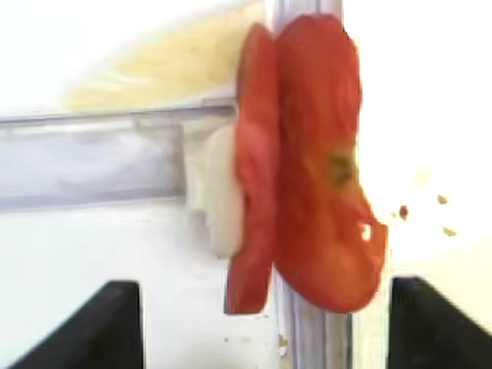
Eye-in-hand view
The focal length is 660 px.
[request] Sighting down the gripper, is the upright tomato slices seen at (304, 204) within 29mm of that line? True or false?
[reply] True
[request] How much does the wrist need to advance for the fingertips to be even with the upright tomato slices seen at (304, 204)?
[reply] 80mm forward.
